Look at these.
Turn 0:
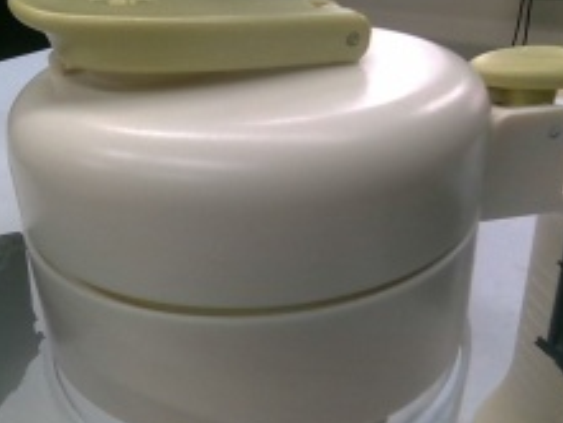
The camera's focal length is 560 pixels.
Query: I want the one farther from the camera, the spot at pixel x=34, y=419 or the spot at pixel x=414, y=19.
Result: The spot at pixel x=414, y=19.
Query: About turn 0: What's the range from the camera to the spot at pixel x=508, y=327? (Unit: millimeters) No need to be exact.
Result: 208 millimeters.
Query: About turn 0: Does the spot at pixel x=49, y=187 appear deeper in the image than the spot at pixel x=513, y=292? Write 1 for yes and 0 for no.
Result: 0
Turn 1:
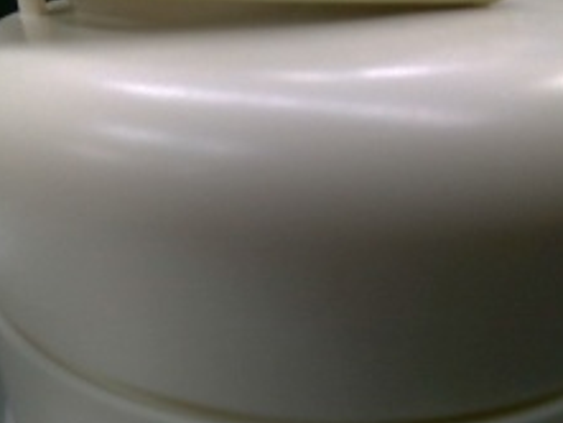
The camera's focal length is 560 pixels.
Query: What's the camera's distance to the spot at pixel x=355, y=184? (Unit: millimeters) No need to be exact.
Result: 46 millimeters.
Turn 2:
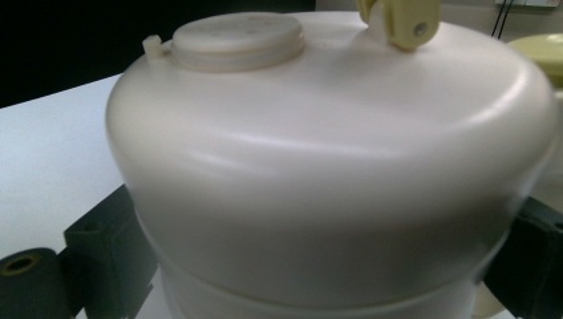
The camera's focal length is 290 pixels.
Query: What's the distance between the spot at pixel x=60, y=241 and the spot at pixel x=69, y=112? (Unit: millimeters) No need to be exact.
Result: 198 millimeters.
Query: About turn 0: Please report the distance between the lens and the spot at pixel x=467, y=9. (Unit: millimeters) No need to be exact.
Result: 1438 millimeters.
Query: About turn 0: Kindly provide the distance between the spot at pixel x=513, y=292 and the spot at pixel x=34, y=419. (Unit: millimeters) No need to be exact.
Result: 182 millimeters.
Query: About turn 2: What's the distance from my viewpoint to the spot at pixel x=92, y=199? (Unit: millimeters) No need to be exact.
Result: 196 millimeters.
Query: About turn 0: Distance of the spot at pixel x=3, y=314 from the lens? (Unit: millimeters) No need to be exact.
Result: 73 millimeters.
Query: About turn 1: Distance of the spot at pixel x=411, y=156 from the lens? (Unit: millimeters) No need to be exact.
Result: 46 millimeters.
